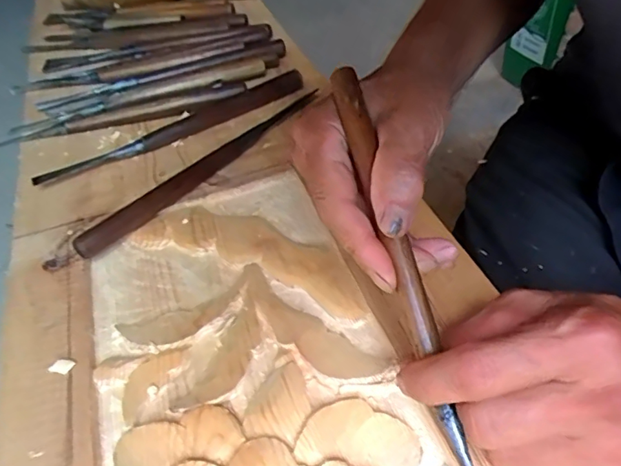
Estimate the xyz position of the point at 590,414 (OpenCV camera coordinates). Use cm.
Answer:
(10.5, 6.8, 19.1)

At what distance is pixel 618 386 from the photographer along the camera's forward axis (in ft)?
0.62

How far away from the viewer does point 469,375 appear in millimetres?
200

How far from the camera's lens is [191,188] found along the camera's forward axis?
1.332 feet

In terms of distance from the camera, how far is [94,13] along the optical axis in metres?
0.67

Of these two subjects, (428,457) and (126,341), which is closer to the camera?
(428,457)

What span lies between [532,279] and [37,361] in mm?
320

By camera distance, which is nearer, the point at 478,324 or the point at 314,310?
the point at 478,324

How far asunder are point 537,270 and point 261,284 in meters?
0.19

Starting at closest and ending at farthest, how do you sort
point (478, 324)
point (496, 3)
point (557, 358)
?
point (557, 358)
point (478, 324)
point (496, 3)

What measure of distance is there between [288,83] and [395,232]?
31.0 centimetres

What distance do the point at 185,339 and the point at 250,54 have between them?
342 mm

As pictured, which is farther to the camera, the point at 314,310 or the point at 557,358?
the point at 314,310

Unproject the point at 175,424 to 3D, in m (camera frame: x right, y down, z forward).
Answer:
(-0.072, 0.102, 0.272)

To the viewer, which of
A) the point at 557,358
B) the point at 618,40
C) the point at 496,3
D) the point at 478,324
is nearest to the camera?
the point at 557,358

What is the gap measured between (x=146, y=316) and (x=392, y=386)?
0.538 feet

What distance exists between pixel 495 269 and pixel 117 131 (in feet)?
1.16

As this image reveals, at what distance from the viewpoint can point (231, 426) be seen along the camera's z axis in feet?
0.88

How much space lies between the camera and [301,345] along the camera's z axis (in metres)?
0.30

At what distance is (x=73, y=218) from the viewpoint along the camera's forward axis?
15.68 inches

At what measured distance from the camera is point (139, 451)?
0.26m

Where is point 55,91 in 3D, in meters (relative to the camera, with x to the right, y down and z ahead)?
(-0.280, -0.155, 0.558)

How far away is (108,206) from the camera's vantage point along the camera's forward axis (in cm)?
40.4
